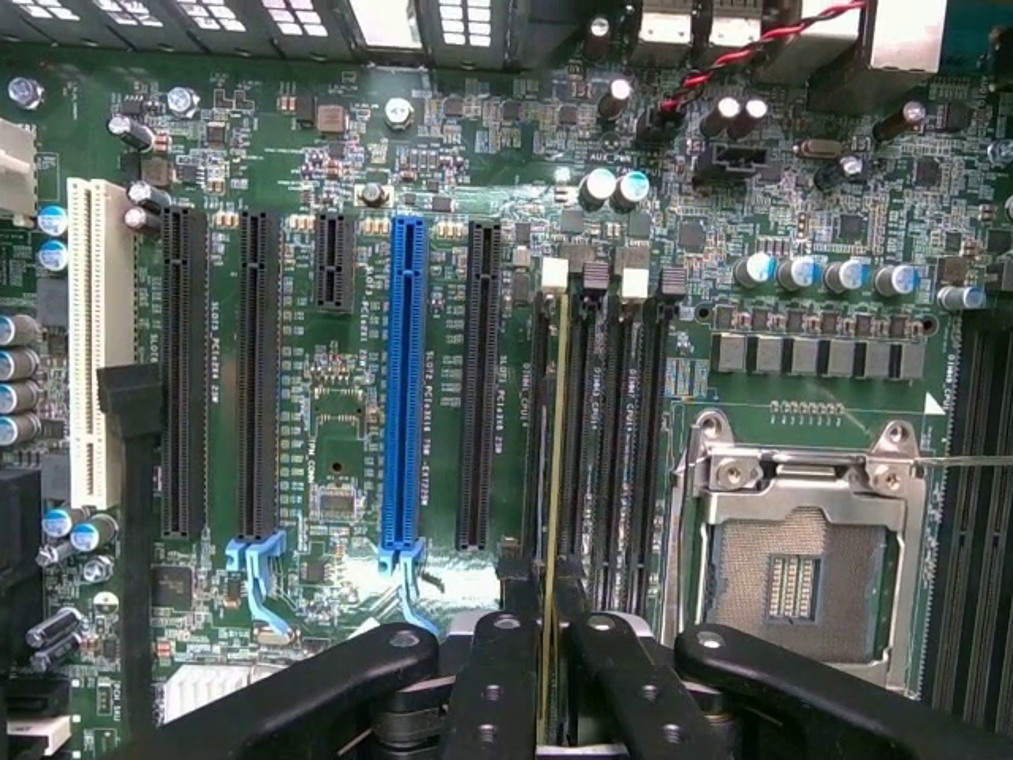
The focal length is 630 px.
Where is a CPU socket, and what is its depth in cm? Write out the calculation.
Pixel: (796, 542)
Endpoints: (670, 532), (918, 557)
Apparent span = sqrt((918 - 670)^2 + (557 - 532)^2) = 249 px
Physical span ≈ 7.5 cm
Depth = focal length * physical span / apparent span = 630 * 7.5 / 249 = 19.0 cm
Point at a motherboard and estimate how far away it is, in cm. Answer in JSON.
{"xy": [462, 320], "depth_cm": 17.5}
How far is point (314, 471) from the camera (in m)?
0.178
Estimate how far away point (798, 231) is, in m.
0.176
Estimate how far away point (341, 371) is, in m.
0.176
